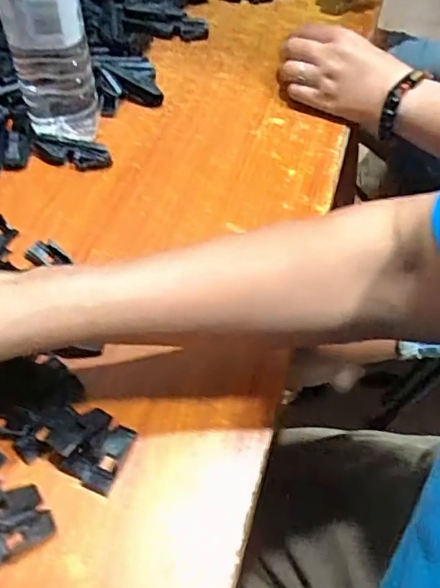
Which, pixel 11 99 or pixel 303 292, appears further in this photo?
pixel 11 99

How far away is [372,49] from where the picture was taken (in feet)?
1.819

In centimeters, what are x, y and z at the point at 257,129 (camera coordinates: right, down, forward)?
(3.8, -16.7, 58.1)

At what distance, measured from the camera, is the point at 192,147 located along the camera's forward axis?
0.563 meters

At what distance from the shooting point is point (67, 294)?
31.4 cm

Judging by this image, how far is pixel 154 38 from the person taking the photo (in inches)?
26.36

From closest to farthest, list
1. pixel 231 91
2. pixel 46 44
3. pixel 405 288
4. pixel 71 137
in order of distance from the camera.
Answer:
pixel 405 288
pixel 46 44
pixel 71 137
pixel 231 91

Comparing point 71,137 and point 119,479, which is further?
point 71,137

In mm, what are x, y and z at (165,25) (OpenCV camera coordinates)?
(-63, -316, 673)

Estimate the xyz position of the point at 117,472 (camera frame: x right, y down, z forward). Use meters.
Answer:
(-0.063, 0.111, 0.368)

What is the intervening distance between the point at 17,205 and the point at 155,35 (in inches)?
11.86

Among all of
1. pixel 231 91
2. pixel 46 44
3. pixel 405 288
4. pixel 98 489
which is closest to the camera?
pixel 405 288

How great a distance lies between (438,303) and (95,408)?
228mm

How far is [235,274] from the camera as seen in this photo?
0.322 metres

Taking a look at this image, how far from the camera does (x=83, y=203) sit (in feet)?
1.685

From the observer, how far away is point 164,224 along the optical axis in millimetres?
499

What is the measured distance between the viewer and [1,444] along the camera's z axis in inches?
14.85

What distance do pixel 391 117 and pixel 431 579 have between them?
41.1 centimetres

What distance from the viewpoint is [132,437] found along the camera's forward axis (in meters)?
0.381

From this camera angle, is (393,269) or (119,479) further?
(119,479)

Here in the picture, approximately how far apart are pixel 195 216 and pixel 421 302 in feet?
0.800

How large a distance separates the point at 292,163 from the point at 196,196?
101mm

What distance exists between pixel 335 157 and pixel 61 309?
1.131 ft
